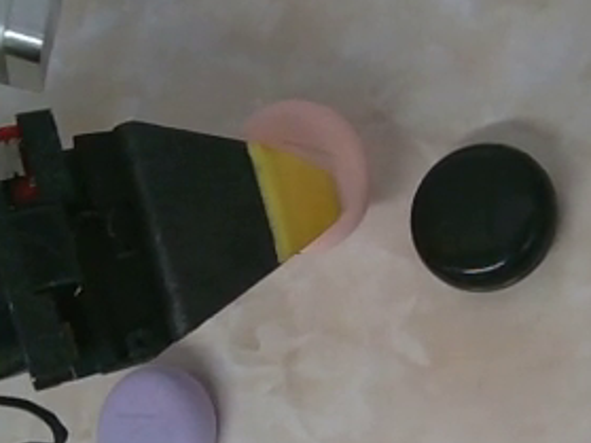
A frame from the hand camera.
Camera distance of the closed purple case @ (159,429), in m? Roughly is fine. Approximately 0.30 m.
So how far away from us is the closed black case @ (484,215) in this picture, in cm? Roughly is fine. 27 cm or so.
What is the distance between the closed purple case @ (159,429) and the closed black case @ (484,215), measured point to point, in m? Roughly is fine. approx 0.14 m
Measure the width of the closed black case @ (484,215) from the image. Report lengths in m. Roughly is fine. 0.05 m
